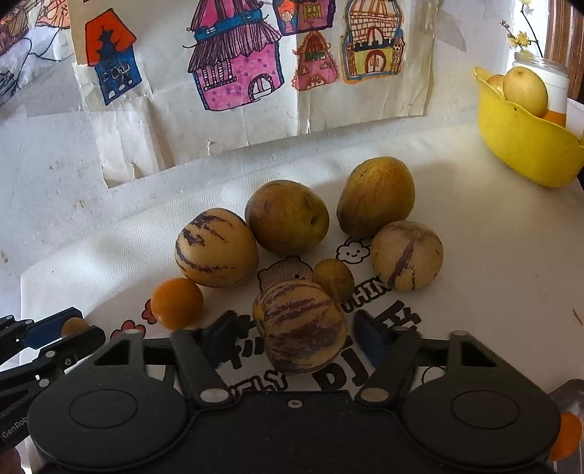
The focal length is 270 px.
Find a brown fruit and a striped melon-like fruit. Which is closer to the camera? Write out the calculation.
Brown fruit: at (406, 251), depth ≈ 15.4 cm
Striped melon-like fruit: at (301, 325), depth ≈ 11.2 cm
Compare the depths: 11.2 < 15.4
Closer: striped melon-like fruit
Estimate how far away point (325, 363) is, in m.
0.117
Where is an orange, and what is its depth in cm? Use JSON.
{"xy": [175, 302], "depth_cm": 15.3}
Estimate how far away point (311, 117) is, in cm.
24.4
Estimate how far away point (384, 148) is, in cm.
28.9
